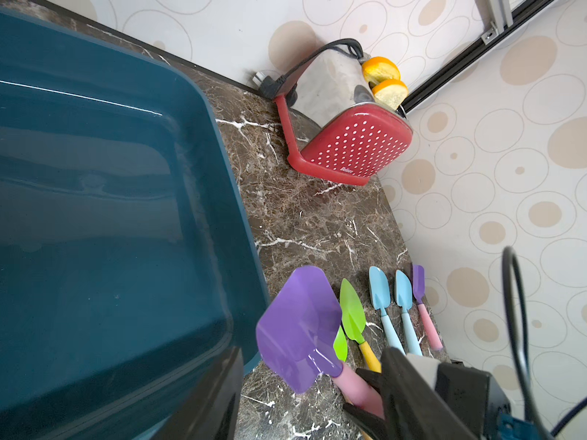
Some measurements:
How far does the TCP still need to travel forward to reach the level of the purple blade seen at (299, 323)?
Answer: 70 millimeters
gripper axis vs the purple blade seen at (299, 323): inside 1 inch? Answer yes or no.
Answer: no
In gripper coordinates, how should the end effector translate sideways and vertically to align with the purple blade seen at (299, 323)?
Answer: 8 millimeters to the left, 61 millimeters down
